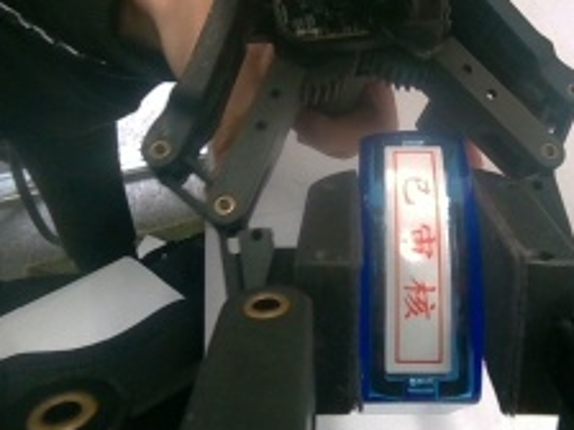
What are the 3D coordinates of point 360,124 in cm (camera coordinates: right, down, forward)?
(2.6, -3.2, 19.0)

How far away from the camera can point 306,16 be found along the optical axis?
14.5cm

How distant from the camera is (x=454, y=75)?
0.15m

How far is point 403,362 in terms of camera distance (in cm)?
8.3

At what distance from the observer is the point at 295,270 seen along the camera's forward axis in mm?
77

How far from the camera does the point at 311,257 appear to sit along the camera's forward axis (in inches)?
3.06

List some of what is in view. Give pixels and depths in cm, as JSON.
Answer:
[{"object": "translucent blue stamp", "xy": [418, 264], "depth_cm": 8.6}]

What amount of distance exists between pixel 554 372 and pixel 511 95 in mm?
95

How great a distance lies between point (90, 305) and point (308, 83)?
262 mm

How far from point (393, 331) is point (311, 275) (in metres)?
0.02

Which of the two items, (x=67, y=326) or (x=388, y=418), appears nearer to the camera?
(x=388, y=418)

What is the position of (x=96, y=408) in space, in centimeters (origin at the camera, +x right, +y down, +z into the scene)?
(-2.0, 2.0, 6.3)

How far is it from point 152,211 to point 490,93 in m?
1.26

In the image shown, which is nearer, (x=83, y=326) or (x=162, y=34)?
(x=162, y=34)

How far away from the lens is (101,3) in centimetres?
24.8

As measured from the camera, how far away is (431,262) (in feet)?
0.28

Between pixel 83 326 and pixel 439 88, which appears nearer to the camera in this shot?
pixel 439 88

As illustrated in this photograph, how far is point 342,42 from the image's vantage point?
5.81 inches
